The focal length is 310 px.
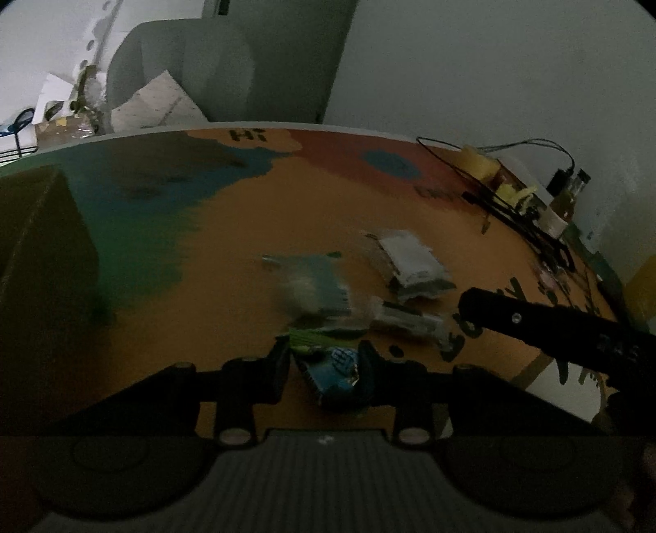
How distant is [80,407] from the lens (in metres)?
0.123

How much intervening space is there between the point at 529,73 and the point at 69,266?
1.085m

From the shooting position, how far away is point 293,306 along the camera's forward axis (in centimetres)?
20.1

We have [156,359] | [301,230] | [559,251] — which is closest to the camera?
[156,359]

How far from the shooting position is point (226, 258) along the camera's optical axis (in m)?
0.230

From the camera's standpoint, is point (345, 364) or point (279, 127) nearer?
point (345, 364)

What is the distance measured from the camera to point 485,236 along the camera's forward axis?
14.07 inches

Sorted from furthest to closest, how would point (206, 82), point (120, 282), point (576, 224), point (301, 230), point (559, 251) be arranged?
point (206, 82)
point (576, 224)
point (559, 251)
point (301, 230)
point (120, 282)

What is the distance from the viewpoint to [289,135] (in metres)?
0.419

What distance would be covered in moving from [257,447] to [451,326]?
21.8 cm

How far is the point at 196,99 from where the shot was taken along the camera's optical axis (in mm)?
783

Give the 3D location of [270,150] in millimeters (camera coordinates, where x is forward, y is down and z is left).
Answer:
(371, -162, 69)

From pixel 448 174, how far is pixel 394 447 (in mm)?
505

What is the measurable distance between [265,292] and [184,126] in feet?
1.065

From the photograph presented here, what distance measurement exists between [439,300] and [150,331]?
0.754 feet

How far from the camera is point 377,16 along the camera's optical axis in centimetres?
116.3

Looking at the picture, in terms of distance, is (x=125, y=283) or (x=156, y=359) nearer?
(x=156, y=359)

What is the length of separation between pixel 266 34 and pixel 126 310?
5.909ft

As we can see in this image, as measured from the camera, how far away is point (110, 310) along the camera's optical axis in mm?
171

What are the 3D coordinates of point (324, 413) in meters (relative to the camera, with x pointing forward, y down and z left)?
(0.165, 0.081, 0.000)

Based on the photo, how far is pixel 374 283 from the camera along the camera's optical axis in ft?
0.814

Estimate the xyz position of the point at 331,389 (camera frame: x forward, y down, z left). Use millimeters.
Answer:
(123, 49, -3)

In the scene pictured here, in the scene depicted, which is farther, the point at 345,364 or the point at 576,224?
the point at 576,224
